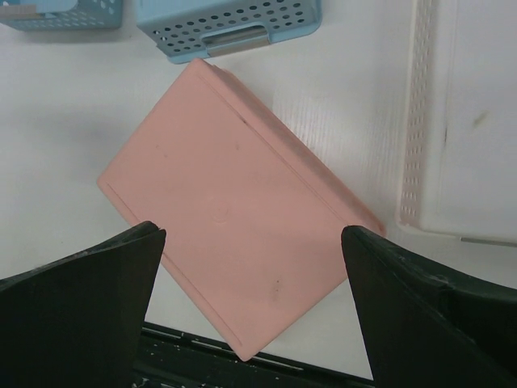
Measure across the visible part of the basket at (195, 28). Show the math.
Real span ≈ 19.7 cm
Opposite edges: (143, 31), (313, 31)
Span in pixels = 313 − 143 = 170 px
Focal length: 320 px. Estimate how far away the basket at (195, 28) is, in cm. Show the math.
Distance = focal length × real span ÷ span in pixels = 320 × 19.7 ÷ 170 = 37.1 cm
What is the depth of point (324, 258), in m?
0.298
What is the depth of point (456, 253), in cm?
34.2
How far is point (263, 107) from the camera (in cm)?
38.9
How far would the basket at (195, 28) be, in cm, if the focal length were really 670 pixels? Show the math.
Distance = focal length × real span ÷ span in pixels = 670 × 19.7 ÷ 170 = 77.6 cm
